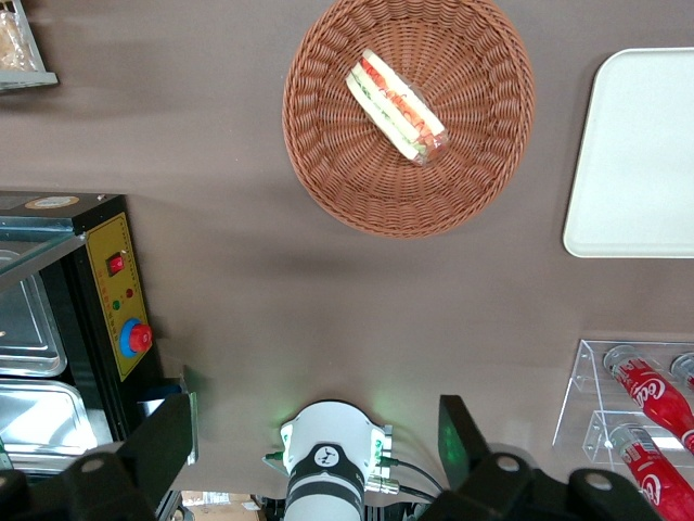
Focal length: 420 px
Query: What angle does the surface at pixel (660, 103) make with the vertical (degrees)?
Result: 90°
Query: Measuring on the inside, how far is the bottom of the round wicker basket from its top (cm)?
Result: 4.6 cm
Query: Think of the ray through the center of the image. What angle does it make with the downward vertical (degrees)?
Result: 24°
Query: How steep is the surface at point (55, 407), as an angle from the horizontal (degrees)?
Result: 1°
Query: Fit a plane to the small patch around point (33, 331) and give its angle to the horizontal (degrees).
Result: 5°
